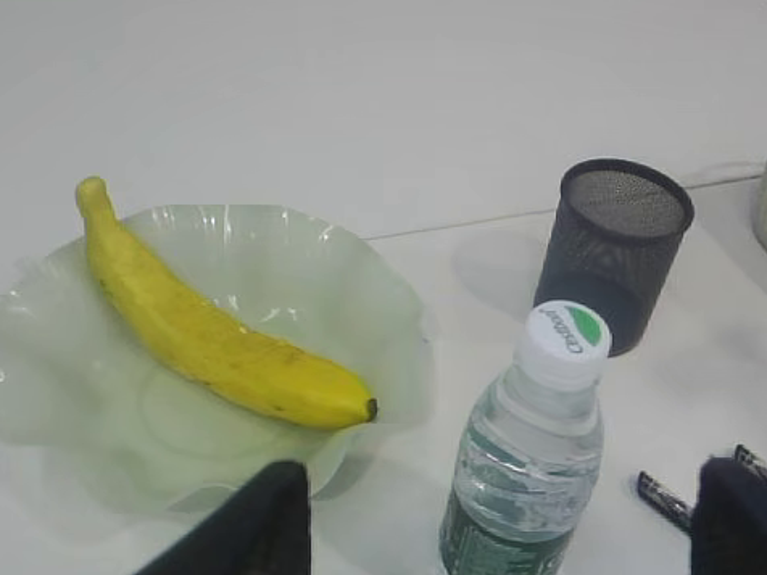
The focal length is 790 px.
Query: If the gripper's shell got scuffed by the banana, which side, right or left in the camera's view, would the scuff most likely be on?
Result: Left
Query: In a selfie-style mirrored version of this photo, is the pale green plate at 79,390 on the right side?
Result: Yes
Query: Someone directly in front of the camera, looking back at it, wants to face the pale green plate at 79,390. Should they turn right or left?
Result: Right
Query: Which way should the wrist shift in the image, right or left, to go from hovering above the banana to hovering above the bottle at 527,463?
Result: Right
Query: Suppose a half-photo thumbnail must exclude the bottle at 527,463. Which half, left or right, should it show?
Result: Left
